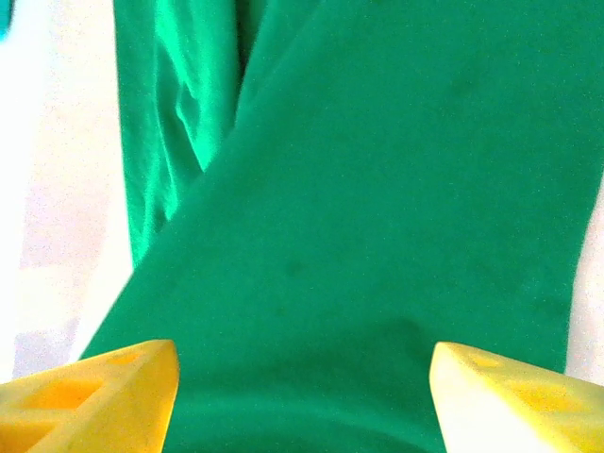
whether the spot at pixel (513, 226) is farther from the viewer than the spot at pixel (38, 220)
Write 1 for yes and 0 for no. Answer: 0
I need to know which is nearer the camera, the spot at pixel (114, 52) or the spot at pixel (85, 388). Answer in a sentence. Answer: Depth-wise, of the spot at pixel (114, 52) and the spot at pixel (85, 388), the nearer is the spot at pixel (85, 388).
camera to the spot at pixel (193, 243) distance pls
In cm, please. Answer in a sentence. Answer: Measured from the camera, the spot at pixel (193, 243) is 19.1cm away.
